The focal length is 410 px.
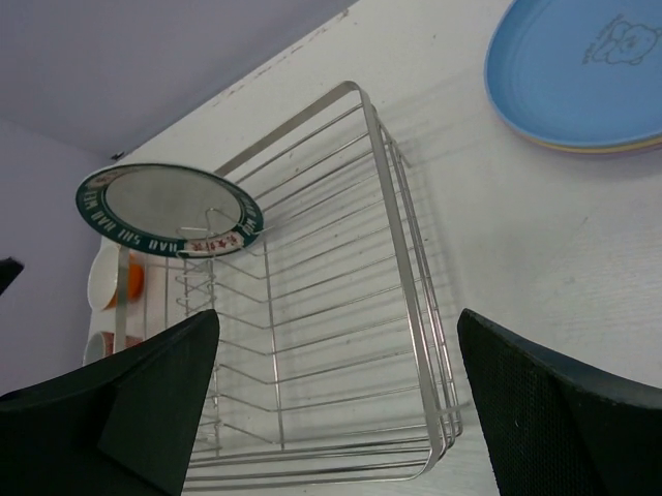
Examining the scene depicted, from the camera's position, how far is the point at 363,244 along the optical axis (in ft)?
1.42

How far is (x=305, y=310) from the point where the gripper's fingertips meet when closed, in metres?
0.32

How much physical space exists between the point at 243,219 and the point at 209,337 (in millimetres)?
365

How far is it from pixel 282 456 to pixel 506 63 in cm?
44.5

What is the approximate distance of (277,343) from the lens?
0.48 meters

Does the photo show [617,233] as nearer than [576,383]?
No

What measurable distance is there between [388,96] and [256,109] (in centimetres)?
23.9

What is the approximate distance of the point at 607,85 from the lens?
12.02 inches

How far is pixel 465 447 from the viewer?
0.33 meters

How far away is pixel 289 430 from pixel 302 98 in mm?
415

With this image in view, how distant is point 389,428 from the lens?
370 millimetres

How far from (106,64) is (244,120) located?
269 mm

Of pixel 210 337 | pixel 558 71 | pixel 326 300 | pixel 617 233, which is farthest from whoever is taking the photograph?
pixel 326 300

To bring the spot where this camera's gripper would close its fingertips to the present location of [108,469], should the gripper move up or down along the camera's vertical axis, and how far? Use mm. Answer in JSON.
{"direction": "down", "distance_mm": 24}

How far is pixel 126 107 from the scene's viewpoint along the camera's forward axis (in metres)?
0.78

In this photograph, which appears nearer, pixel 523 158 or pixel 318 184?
pixel 523 158

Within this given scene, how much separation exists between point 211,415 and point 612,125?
52.3cm

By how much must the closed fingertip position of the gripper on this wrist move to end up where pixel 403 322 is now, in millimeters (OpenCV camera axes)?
(62, 47, 235)

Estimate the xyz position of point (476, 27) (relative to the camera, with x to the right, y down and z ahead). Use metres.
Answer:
(0.137, -0.228, 0.403)

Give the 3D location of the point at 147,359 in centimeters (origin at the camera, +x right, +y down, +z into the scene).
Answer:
(-4.5, 2.5, 9.6)

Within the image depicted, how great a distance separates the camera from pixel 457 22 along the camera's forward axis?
1.375 ft

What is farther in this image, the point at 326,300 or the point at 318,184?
the point at 318,184

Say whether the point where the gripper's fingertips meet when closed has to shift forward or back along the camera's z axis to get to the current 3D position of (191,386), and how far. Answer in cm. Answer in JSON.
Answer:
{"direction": "back", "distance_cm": 2.8}

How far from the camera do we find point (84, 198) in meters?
0.42

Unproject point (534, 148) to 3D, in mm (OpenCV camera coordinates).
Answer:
(166, -91, 344)

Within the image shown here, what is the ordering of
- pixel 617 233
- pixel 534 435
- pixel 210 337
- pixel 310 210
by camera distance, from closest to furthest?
pixel 534 435
pixel 210 337
pixel 617 233
pixel 310 210

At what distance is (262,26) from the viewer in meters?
0.60
